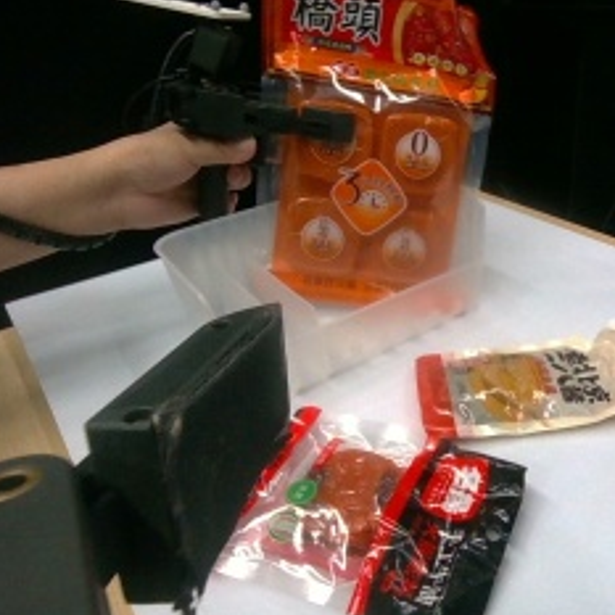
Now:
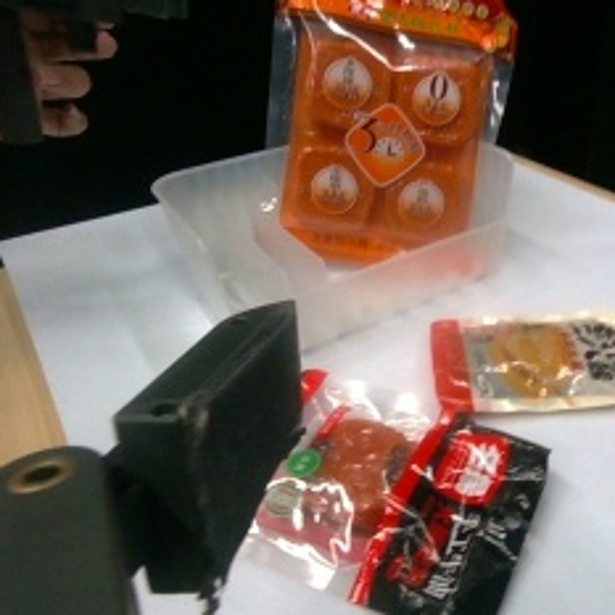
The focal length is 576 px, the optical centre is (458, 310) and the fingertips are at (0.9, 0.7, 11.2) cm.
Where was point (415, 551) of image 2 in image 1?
[406, 565]
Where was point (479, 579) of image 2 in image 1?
[464, 587]
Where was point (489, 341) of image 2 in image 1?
[470, 372]
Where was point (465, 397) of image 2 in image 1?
[449, 424]
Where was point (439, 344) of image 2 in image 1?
[424, 377]
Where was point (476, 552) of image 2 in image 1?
[461, 564]
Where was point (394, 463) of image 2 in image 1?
[385, 487]
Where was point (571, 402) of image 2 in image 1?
[546, 424]
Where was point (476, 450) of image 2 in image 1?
[459, 471]
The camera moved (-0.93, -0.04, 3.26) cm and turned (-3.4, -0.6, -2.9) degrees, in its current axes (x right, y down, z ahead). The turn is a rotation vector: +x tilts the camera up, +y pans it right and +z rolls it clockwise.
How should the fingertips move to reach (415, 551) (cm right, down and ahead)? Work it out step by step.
In image 1: (406, 565)
Lens distortion: small
Without the rotation = (406, 565) rotated by (3.4, 0.6, 2.9) degrees = (402, 522)
Parallax in y = 522 − 551 = -29 px
Pixels from centre = 522 − 310 = 212 px
Depth = (focal length × move down − pixels from centre × move ahead) ÷ parallax = (576 × (-0.04) − 212 × 3.26) ÷ (-29) = (-23.04 − 691.12) ÷ (-29) = -714.16 ÷ (-29) = 24.6 cm
Right of the camera = (x − centre x) × depth ÷ focal length = (415 − 458) × 24.6 ÷ 576 = -1.8 cm
Down from the camera = (y − centre y) × depth ÷ focal length = (551 − 310) × 24.6 ÷ 576 = 10.3 cm
Offset = (right, down, depth) − fingertips = (-1.8, 10.3, 24.6) − (0.9, 0.7, 11.2) = (-2.7, 9.6, 13.4) cm
Between the fingers? no
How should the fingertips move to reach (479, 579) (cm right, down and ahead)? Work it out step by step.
In image 1: (464, 587)
Lens distortion: small
Without the rotation = (464, 587) rotated by (3.4, 0.6, 2.9) degrees = (457, 546)
Parallax in y = 546 − 579 = -33 px
Pixels from centre = 546 − 310 = 236 px
Depth = (focal length × move down − pixels from centre × move ahead) ÷ parallax = (576 × (-0.04) − 236 × 3.26) ÷ (-33) = (-23.04 − 769.36) ÷ (-33) = -792.4 ÷ (-33) = 24.0 cm
Right of the camera = (x − centre x) × depth ÷ focal length = (479 − 458) × 24.0 ÷ 576 = 0.9 cm
Down from the camera = (y − centre y) × depth ÷ focal length = (579 − 310) × 24.0 ÷ 576 = 11.2 cm
Offset = (right, down, depth) − fingertips = (0.9, 11.2, 24.0) − (0.9, 0.7, 11.2) = (0.0, 10.5, 12.8) cm
Between the fingers? no
